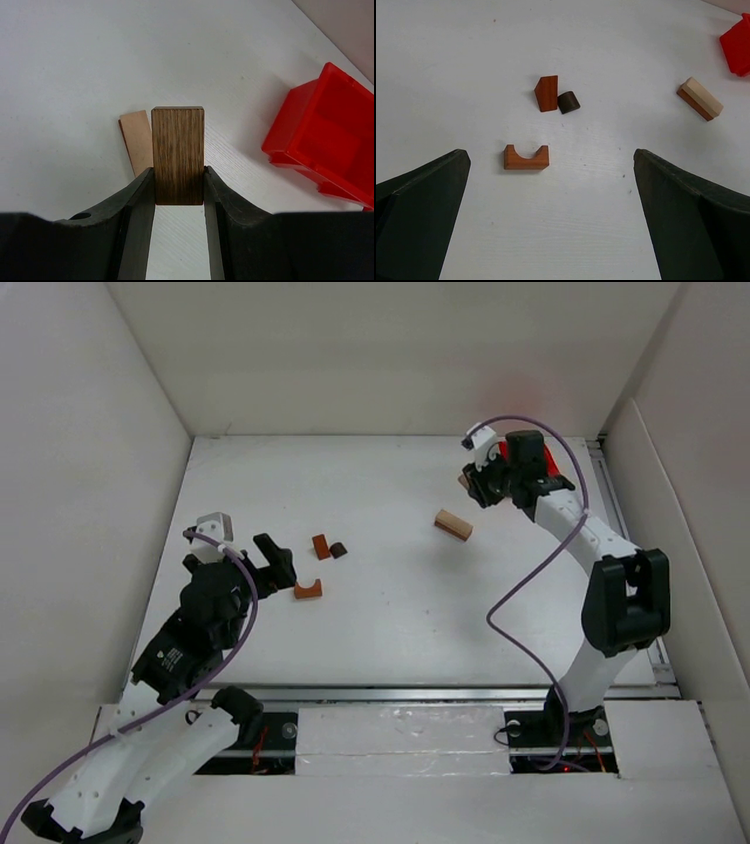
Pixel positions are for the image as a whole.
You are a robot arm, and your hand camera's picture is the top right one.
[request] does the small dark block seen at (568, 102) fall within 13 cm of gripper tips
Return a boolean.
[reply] False
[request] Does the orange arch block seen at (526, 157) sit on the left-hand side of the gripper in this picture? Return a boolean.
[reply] True
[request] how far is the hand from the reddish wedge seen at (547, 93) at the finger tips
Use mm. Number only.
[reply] 290
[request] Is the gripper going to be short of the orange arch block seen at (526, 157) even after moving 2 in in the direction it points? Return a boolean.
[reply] True
